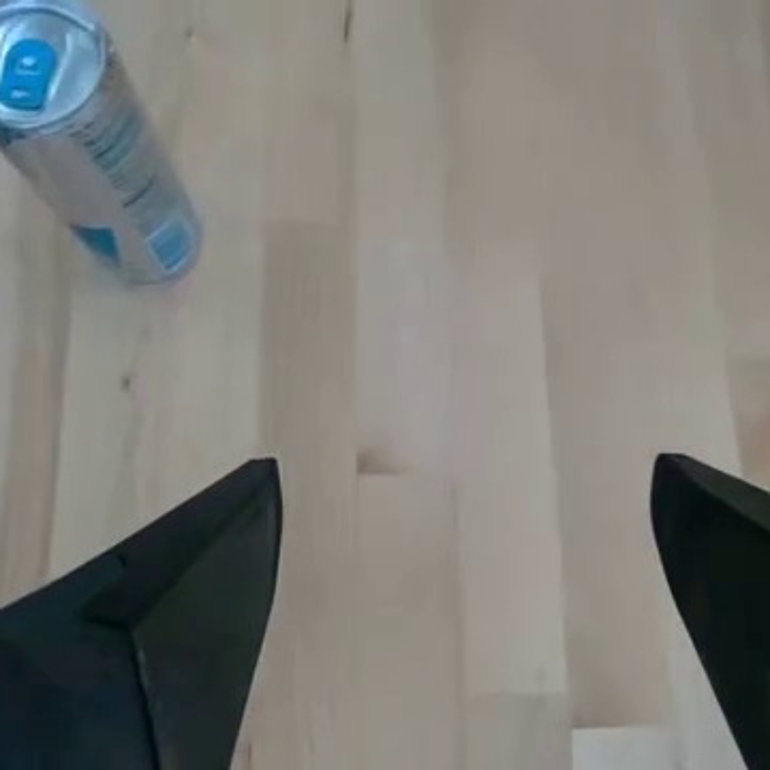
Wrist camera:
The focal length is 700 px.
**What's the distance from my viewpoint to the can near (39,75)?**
8.8 inches.

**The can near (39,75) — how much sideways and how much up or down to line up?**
Roughly 5.0 inches left and 2.8 inches up.

